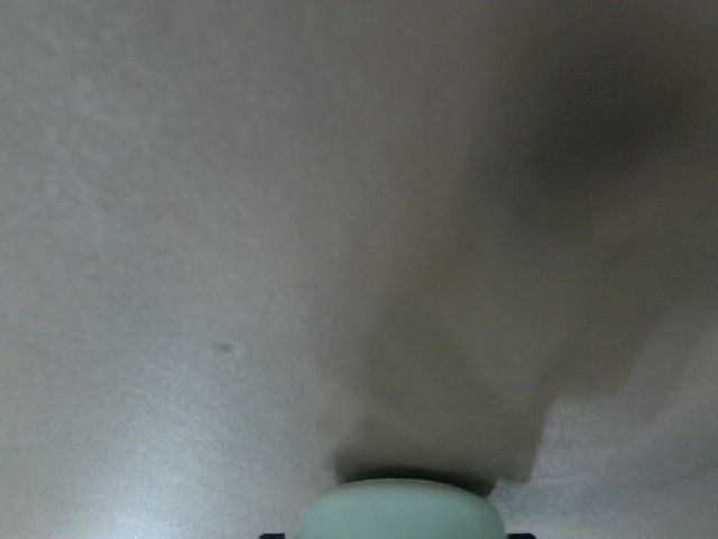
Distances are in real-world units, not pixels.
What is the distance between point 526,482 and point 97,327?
10.8 centimetres

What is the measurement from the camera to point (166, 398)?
12.2 cm

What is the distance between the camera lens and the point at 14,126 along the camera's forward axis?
2.51 inches

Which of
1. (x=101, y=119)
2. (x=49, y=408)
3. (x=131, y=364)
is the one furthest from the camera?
(x=49, y=408)

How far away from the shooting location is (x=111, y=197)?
0.072m

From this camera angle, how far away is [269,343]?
96 millimetres

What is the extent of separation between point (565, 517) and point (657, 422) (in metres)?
0.065

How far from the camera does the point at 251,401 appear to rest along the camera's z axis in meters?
0.118

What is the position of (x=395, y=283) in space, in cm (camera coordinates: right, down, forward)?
(0.5, 0.2, 7.8)

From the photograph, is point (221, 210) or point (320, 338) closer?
point (221, 210)

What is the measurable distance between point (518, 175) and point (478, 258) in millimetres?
15

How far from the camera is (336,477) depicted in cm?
15.0

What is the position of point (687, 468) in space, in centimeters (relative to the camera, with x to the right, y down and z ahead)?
(7.3, 4.4, 11.5)

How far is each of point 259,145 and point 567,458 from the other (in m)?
0.100

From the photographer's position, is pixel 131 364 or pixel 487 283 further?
pixel 131 364

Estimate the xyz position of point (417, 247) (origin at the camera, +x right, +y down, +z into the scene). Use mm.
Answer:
(8, -3, 71)

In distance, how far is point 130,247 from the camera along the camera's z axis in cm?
8.0

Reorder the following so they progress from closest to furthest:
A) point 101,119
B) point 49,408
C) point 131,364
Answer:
point 101,119
point 131,364
point 49,408

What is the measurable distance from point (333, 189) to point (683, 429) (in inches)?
3.39

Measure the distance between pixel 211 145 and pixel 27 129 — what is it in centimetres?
2.3

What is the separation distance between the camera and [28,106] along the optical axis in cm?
6.1

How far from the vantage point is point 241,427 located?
0.428ft

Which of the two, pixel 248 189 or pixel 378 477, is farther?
pixel 378 477
